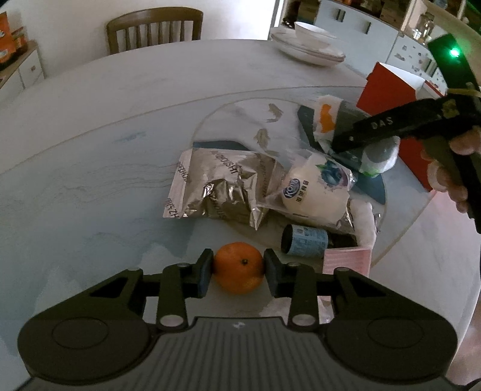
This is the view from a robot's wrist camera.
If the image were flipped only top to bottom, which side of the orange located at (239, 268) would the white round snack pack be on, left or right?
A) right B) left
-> A
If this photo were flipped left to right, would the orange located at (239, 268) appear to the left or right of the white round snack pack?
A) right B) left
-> A
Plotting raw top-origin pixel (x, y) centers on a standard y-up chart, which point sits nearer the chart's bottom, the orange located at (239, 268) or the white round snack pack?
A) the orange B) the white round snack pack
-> B
